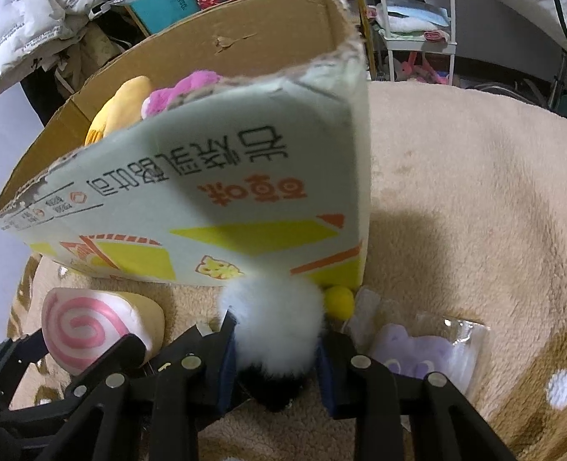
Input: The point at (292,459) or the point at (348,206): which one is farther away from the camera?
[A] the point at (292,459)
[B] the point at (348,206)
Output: A
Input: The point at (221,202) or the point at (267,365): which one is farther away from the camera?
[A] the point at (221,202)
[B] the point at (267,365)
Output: B
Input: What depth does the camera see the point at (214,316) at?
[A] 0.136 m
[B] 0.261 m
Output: A
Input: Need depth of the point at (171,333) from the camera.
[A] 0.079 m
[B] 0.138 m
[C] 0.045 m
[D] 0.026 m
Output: B
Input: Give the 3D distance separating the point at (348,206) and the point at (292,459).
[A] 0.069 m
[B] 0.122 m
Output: B
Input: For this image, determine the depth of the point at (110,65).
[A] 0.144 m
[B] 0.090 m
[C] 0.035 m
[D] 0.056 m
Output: A
